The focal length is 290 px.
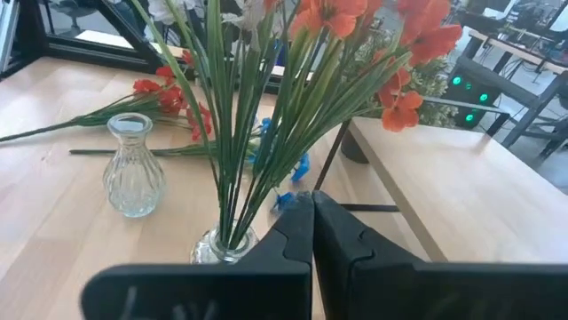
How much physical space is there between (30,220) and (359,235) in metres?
0.353

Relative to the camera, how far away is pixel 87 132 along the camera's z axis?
1.345 feet

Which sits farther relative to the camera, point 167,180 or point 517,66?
point 517,66

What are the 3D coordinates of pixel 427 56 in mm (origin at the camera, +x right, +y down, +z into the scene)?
(88, -63, 176)

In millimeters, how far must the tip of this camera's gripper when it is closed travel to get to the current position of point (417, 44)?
131

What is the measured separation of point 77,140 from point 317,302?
0.374 m

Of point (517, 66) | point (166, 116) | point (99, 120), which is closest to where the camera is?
point (99, 120)

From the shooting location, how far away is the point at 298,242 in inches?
2.63

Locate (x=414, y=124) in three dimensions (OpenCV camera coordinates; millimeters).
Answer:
(105, -28, 232)

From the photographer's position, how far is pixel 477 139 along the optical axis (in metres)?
0.346

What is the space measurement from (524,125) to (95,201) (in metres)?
3.508

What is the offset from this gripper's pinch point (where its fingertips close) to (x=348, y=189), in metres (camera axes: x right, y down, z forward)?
(0.089, 0.029, 0.336)

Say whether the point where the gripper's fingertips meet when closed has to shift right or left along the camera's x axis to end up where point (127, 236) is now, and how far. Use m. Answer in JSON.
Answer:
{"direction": "left", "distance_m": 0.174}

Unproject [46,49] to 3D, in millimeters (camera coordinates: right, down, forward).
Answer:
(-450, -207, 542)

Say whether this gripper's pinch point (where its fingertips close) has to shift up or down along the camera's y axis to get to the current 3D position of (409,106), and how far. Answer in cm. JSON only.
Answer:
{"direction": "up", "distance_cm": 6.0}

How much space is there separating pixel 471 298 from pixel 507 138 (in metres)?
3.538

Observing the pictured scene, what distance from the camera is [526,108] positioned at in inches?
108.04

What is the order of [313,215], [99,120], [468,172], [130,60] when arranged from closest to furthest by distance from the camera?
1. [313,215]
2. [468,172]
3. [99,120]
4. [130,60]

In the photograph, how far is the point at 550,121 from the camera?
2880 mm

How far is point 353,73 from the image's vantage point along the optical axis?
6.71 inches

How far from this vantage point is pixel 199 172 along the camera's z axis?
40.2 centimetres

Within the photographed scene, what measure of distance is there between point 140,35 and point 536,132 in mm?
3646

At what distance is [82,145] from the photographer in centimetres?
38.8

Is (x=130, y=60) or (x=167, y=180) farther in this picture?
(x=130, y=60)

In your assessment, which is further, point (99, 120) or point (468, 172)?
point (99, 120)

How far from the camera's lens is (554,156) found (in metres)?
2.827

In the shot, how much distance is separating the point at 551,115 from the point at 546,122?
0.258 feet
